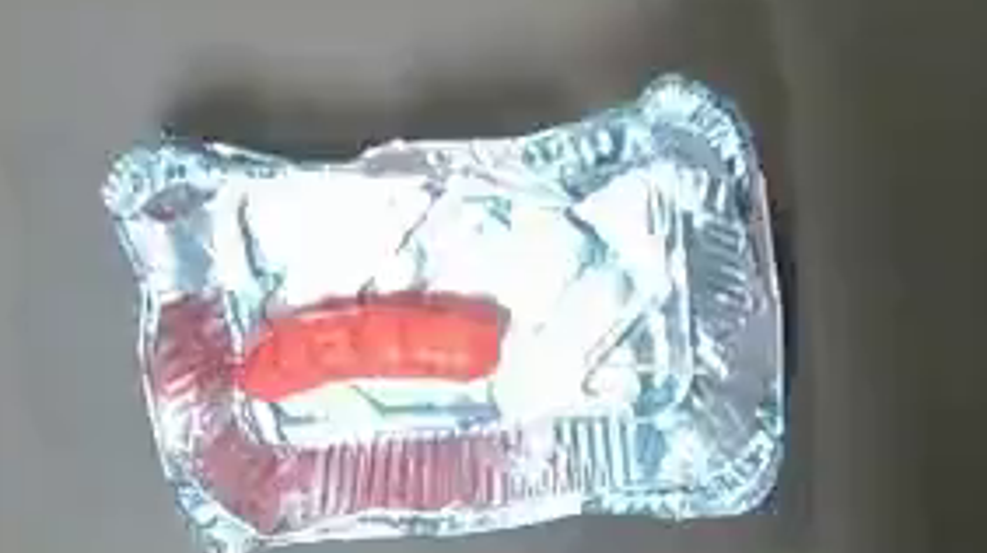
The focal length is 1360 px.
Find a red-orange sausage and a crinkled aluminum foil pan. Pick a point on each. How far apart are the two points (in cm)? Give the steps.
Red-orange sausage: at (372, 348), depth ≈ 51.0 cm
Crinkled aluminum foil pan: at (712, 225), depth ≈ 48.4 cm
Gap across the image ≈ 13.0 cm
Depth gap = 51.0 − 48.4 = 2.6 cm
Total distance = √(gap across the image² + depth gap²) = √(13.0² + 2.6²) = 13.3 cm
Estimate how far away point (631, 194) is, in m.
0.50
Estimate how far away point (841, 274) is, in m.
0.51
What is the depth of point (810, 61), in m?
0.49
